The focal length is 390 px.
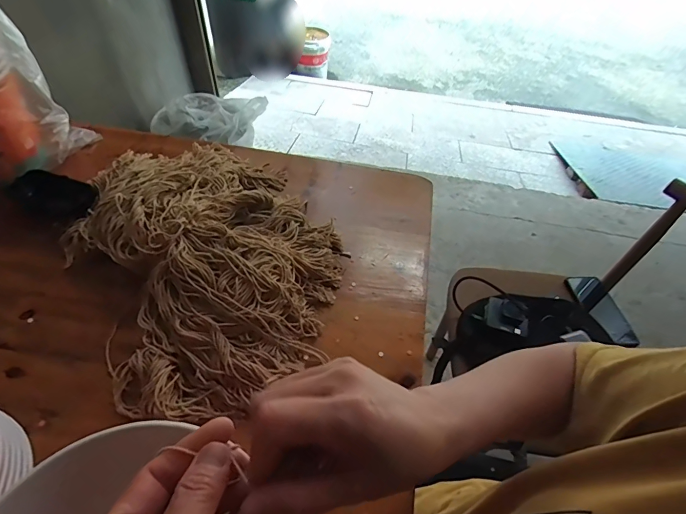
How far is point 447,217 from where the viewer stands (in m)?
1.531

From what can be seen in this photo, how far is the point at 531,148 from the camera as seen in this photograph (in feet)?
6.888

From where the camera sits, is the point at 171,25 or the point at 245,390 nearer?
the point at 245,390

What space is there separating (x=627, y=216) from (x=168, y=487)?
1.769m

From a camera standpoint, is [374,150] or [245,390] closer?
[245,390]

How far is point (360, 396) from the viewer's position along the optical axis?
7.80 inches

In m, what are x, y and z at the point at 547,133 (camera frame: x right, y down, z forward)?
(1.155, -0.700, 2.184)

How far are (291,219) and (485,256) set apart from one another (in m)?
1.144

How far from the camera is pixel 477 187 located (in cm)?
162.4

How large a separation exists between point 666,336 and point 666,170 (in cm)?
102.9

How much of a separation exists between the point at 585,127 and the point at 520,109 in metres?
0.440

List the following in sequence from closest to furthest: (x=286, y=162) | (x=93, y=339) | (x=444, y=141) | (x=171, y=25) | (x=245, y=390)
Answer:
(x=245, y=390) → (x=93, y=339) → (x=286, y=162) → (x=171, y=25) → (x=444, y=141)

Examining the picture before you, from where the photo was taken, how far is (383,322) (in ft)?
1.403

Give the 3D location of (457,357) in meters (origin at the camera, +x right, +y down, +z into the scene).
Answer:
(0.216, 0.190, 0.730)

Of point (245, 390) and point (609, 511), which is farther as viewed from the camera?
point (245, 390)

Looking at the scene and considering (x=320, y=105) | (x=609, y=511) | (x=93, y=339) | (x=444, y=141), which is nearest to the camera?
(x=609, y=511)

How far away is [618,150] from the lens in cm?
198.5

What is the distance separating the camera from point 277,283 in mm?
386

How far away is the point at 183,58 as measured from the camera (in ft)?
4.437

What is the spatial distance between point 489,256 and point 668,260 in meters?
0.598

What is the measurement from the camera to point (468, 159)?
2.026 meters

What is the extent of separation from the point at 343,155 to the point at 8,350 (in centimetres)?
166.9

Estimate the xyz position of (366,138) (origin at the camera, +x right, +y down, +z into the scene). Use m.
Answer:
(0.129, -0.663, 2.156)
